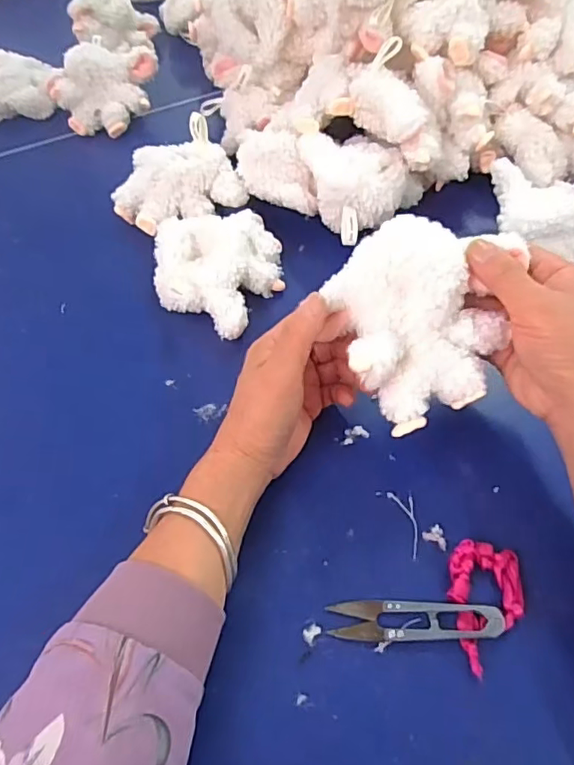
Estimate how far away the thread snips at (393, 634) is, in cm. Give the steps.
Edge pixels: (326, 631), (505, 630)
Actual span ≈ 10.9 cm
Span in pixels = sqrt((505 - 326)^2 + (631 - 630)^2) = 179 px
Focal length ≈ 550 px
Distance from the camera = focal length * actual span / span in pixels = 550 * 10.9 / 179 = 33.5 cm
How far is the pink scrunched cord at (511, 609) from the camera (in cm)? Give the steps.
Edge pixels: (461, 541), (481, 679)
Actual span ≈ 8.5 cm
Span in pixels = sqrt((481 - 461)^2 + (679 - 541)^2) = 139 px
Distance from the camera = focal length * actual span / span in pixels = 550 * 8.5 / 139 = 33.6 cm
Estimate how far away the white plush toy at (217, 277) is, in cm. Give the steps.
Edge pixels: (153, 273), (283, 273)
Actual span ≈ 11.5 cm
Span in pixels = 283 - 153 = 130 px
Distance from the camera = focal length * actual span / span in pixels = 550 * 11.5 / 130 = 48.7 cm
